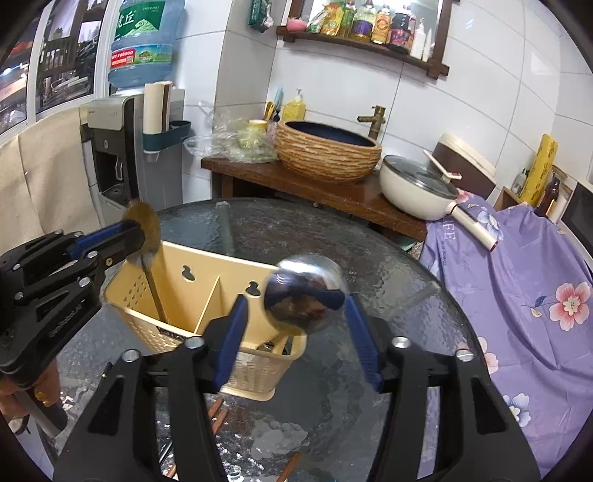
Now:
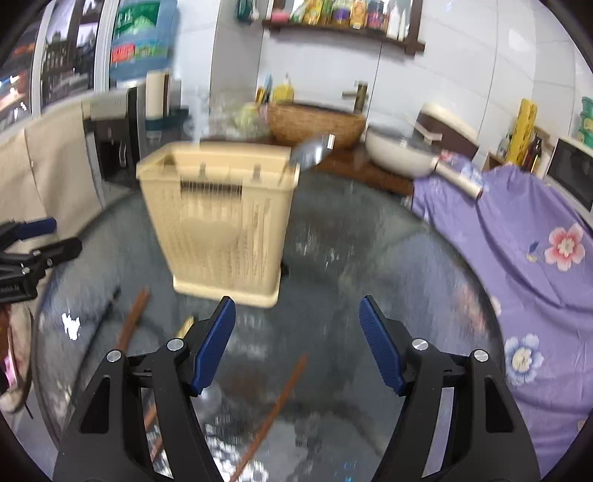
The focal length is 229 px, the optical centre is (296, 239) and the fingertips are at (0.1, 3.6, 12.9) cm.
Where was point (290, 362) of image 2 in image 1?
[284, 455]
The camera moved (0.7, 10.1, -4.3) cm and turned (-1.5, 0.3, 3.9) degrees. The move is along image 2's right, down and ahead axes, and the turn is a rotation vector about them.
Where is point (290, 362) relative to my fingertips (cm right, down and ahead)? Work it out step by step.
Match in image 1: (284, 455)
Lens distortion: too large to triangulate
Estimated depth ≈ 21.0 cm
Right of the camera ≈ -0.6 cm
Down from the camera ≈ 12.6 cm
Offset = (right, down, depth) − fingertips = (-0.6, 12.6, 21.0) − (0.1, 3.6, 12.9) = (-0.7, 9.0, 8.1) cm
If I closed now, would that point be between the fingertips? no
